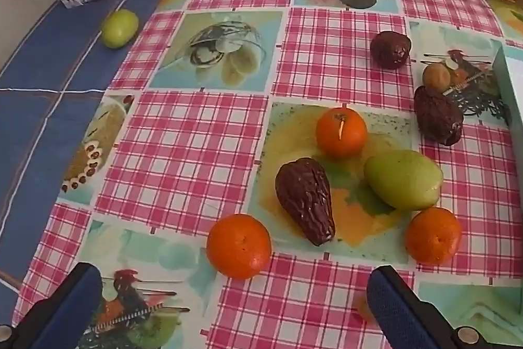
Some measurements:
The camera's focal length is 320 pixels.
Which sits closer to the frame's left border: the green mango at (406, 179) or the small green fruit at (120, 25)?
Answer:
the small green fruit
If the small green fruit at (120, 25) were nudged slightly to the right from the camera's view, would the small green fruit at (120, 25) and the green mango end up closer together or further apart?
Answer:
closer together
With +z pointing forward from the camera, does the green mango have the greater z coordinate compared with the small green fruit at (120, 25)?
Answer:
no
